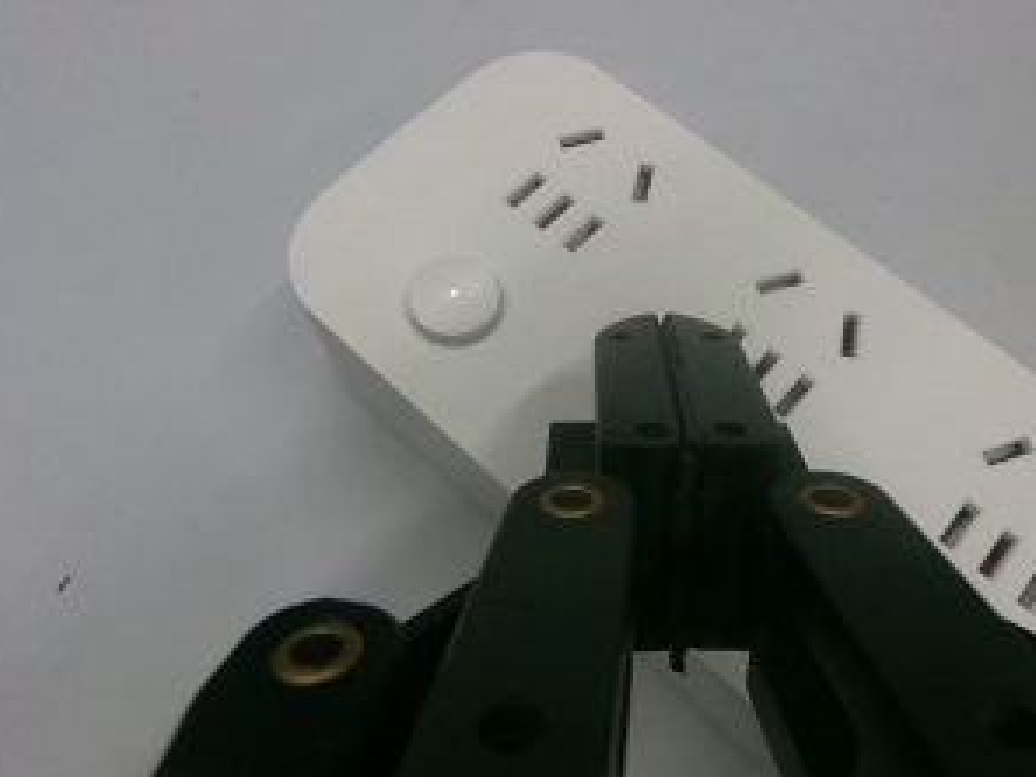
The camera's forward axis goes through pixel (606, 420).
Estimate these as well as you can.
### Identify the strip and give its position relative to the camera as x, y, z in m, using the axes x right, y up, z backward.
[0.047, 0.006, -0.116]

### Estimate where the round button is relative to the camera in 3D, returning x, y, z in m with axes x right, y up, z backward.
[-0.023, 0.019, -0.116]

